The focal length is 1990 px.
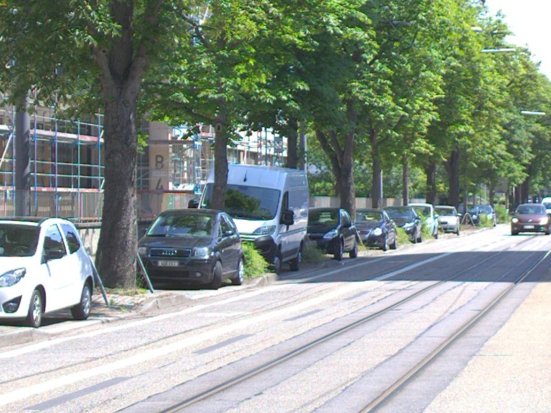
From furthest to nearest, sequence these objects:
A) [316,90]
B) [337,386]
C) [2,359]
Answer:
1. [316,90]
2. [2,359]
3. [337,386]

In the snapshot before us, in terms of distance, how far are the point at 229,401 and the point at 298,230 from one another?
2986 centimetres

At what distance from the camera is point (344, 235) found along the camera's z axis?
55.7m

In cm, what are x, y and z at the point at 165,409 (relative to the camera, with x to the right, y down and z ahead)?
(-82, 150, 1483)

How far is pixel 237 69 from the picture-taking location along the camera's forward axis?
138 ft

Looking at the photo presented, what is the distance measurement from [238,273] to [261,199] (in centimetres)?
848

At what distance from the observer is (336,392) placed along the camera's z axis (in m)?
16.1

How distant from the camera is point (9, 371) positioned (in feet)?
61.3

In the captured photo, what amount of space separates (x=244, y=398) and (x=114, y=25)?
45.1ft

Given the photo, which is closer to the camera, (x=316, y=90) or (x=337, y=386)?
(x=337, y=386)

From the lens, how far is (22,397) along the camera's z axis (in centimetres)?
1588

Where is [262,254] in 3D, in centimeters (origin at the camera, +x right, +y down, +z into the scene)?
(-28, 101, 4201)

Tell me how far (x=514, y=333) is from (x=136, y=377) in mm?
6775

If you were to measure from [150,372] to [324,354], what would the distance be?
245 centimetres

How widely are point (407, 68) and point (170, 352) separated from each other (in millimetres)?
44834

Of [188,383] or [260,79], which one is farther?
[260,79]

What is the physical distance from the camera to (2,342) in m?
23.3

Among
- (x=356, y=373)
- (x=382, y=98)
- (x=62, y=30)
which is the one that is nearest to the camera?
(x=356, y=373)

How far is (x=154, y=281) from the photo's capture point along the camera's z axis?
32.9 metres

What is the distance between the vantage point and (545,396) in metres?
15.6

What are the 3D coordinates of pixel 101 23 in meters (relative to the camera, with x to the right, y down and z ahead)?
(-2.51, -2.62, 28.66)

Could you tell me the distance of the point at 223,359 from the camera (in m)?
19.9

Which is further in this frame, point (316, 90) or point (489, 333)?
point (316, 90)
